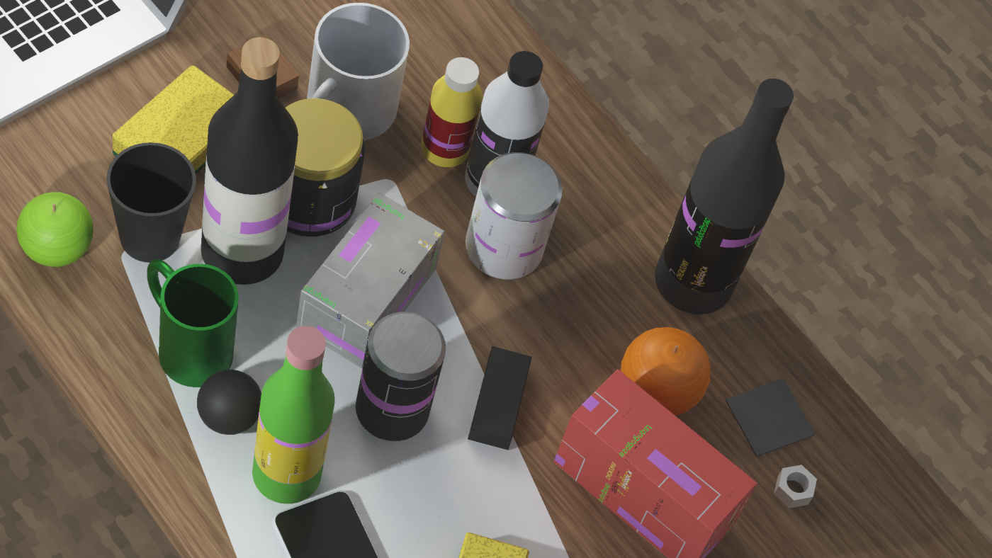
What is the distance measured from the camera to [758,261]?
3.214 metres

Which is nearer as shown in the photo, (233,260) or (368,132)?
(233,260)

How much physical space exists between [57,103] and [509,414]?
0.526 metres

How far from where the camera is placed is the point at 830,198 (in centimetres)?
329.3

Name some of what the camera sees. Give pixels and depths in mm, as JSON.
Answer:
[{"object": "tile", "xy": [769, 417], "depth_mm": 1987}, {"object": "box", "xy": [370, 276], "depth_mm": 1924}]

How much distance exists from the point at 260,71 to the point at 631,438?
17.40 inches

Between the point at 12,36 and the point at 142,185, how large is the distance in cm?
22.6

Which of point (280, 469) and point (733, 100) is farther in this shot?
point (733, 100)

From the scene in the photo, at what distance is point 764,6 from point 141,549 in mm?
1345

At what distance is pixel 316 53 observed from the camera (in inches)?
79.08

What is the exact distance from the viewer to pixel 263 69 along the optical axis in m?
1.739

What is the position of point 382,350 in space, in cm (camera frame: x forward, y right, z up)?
(182.6, -9.5, -6.0)

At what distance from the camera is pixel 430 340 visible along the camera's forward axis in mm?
1837

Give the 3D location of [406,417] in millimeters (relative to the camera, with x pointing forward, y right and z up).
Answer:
(1879, -77, -119)

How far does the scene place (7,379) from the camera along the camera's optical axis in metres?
2.936

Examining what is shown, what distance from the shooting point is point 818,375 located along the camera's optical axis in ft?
6.629

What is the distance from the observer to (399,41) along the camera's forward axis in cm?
204.7
